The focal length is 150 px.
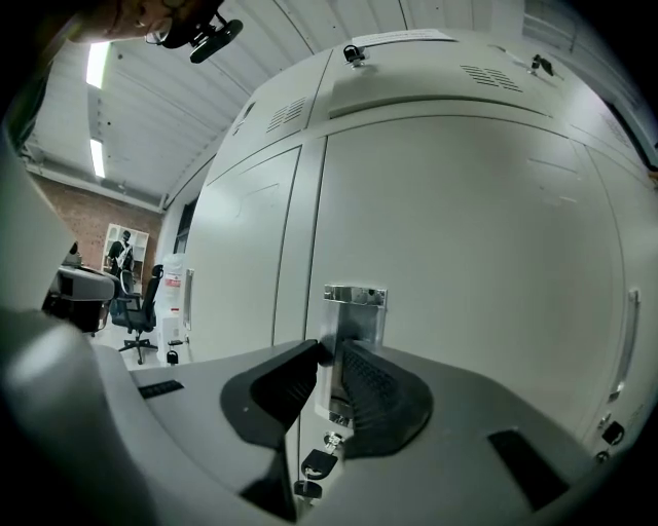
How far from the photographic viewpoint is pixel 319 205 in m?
0.117

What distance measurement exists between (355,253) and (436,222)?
0.174ft

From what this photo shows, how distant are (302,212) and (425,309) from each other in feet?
0.365

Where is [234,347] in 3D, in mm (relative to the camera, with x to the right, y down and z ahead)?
(-100, 87, 141)

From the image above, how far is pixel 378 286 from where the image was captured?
8.9 centimetres

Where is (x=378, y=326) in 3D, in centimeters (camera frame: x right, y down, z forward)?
(2.8, 3.4, 8.3)

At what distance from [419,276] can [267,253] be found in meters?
0.120

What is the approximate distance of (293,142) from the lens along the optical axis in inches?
5.80

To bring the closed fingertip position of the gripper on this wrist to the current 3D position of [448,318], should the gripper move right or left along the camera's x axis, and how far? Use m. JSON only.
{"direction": "right", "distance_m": 0.072}

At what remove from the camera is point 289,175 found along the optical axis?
13.9cm

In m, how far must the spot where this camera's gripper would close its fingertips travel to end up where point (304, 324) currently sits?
0.015

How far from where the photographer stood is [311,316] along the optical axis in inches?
4.15

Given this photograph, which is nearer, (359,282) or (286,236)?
(359,282)

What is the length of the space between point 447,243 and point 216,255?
0.783 feet

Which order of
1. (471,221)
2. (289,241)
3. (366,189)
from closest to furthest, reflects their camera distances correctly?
(471,221), (366,189), (289,241)

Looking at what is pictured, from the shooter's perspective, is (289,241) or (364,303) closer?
(364,303)

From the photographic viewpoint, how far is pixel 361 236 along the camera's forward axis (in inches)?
3.88

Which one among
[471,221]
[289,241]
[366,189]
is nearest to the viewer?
[471,221]

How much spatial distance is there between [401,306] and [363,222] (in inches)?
2.26

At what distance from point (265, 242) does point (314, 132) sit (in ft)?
0.424

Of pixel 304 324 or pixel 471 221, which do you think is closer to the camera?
pixel 471 221

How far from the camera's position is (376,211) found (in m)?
0.096

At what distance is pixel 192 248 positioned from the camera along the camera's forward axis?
0.753 ft

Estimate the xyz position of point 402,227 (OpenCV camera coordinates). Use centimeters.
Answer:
(4.4, -2.4, 8.8)

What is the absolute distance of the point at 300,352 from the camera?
0.086m

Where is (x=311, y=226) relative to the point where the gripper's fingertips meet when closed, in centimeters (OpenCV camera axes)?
(-0.7, -8.4, 1.1)

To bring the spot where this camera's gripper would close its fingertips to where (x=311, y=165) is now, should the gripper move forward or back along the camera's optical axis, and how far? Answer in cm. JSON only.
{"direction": "forward", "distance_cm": 2.2}
